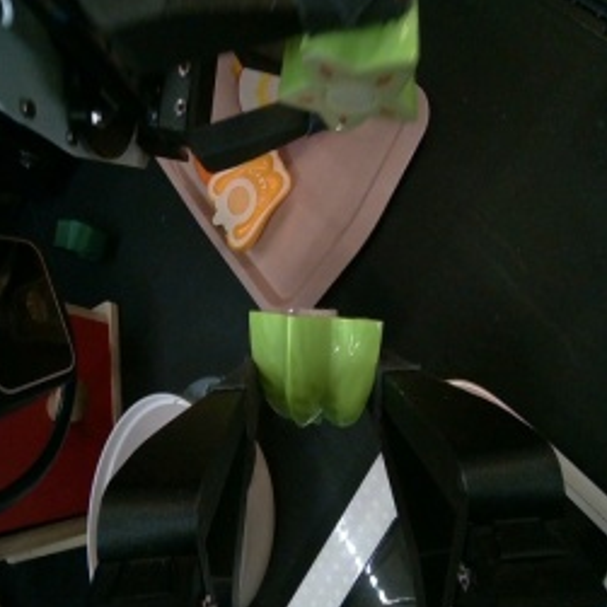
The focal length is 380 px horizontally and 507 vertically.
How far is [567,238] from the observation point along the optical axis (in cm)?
20.5

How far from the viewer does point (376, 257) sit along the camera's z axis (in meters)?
0.249

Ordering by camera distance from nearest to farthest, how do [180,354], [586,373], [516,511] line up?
[516,511] < [586,373] < [180,354]

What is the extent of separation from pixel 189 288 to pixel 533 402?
248 mm

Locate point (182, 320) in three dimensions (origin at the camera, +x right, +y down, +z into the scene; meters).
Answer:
(-0.099, 0.010, 0.311)

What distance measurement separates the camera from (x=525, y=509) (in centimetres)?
7.2

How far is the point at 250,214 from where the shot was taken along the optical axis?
0.270 meters

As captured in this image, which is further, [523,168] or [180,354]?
[180,354]

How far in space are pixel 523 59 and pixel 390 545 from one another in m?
0.229

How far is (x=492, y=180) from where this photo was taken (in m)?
0.226

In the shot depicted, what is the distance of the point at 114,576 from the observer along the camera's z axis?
68 millimetres

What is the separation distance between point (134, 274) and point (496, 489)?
33.4 cm

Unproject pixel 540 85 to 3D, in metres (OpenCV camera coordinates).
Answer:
(0.140, -0.096, 0.222)

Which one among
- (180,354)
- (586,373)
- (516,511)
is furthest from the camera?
(180,354)

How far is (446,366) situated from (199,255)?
20.1 cm

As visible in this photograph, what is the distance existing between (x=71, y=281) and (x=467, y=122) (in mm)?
372

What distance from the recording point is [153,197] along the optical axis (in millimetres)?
346

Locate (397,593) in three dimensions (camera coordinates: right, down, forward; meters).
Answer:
(0.051, 0.118, 0.204)

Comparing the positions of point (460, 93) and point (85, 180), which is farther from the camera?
point (85, 180)

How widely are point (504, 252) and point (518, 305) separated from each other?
0.080 feet

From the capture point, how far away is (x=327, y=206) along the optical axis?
10.58 inches

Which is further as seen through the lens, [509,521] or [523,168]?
[523,168]

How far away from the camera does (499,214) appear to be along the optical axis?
8.72 inches
